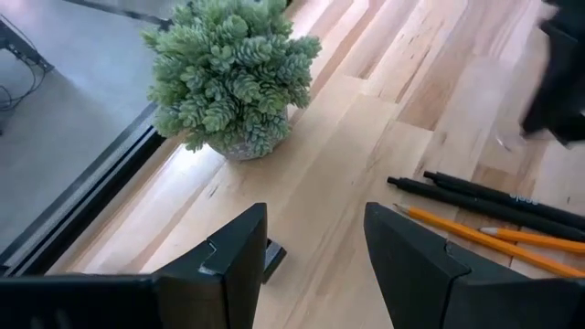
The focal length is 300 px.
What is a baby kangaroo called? A baby kangaroo is called a joey.
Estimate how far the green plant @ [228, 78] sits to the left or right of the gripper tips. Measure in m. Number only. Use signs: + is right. -0.060
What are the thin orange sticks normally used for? Writing or drawing
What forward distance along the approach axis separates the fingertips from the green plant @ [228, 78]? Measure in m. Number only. 0.136
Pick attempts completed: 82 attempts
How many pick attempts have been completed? 82 pick attempts have been completed.
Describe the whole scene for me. A striped wooden tabletop runs diagonally across the view, with a leafy green potted plant near its edge and some orange pencils and black pens on the right. Two black gripper fingers reach in from the bottom, with a small dark object near the left one. A grey floor and a dark cable can be seen beyond the table's edge.
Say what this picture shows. A black gripper is above a wooden surface with a bushy green plant, orange pencils and black pens on it.
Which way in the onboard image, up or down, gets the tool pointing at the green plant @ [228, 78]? up
